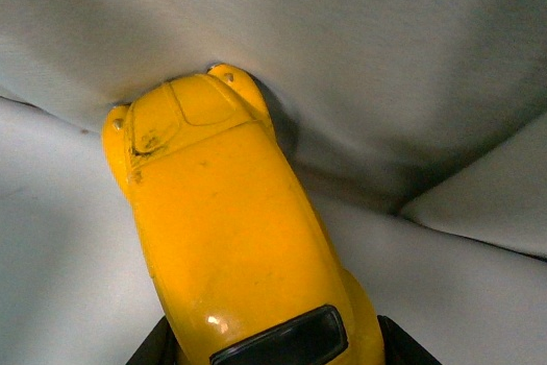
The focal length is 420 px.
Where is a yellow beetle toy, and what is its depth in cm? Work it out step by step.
Position in the image: (232, 270)
Edge pixels: (158, 295), (329, 238)
Size in pixels = sqrt((329 - 158)**2 + (295 - 238)**2) = 180 px
True size ~ 3.3 cm
Distance from the camera = focal length * true size / size in pixels = 420 * 3.3 / 180 = 7.7 cm
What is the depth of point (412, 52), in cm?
6.2
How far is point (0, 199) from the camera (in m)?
0.146
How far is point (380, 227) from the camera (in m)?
0.133
